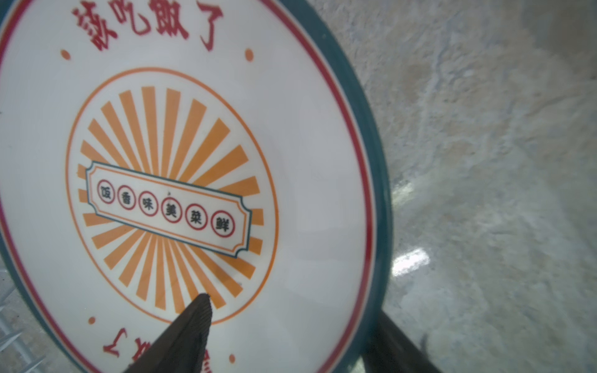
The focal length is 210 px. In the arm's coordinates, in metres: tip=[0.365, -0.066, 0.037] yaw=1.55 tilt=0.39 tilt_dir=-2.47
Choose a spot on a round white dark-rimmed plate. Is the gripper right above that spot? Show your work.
Round white dark-rimmed plate: pixel (193, 165)
Going straight down, the gripper lands at: (280, 305)
Error right in the picture ~ -0.041 m
Error up in the picture ~ 0.058 m
Picture right, in the arm's axes = (cos(yaw), sin(yaw)) = (cos(1.55), sin(1.55)) = (0.021, 1.000)
Picture up, in the arm's axes = (-sin(yaw), cos(yaw)) = (-1.000, 0.021)
Move = error right * picture right + error up * picture up = -0.041 * (0.021, 1.000) + 0.058 * (-1.000, 0.021) = (-0.059, -0.040) m
New position = tip + move = (0.365, -0.066) + (-0.059, -0.040) = (0.306, -0.106) m
Distance to move = sqrt((-0.059)**2 + (-0.040)**2) = 0.071 m
Lined up (within 0.02 m)? 0.071 >= 0.02, so no
